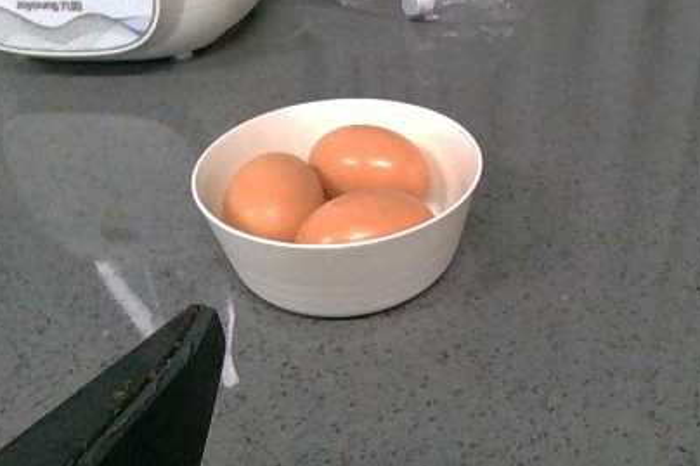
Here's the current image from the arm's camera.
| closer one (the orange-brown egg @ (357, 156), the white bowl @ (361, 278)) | The white bowl |
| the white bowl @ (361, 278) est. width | 10 cm |
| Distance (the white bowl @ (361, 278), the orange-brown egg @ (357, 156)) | 7 cm |
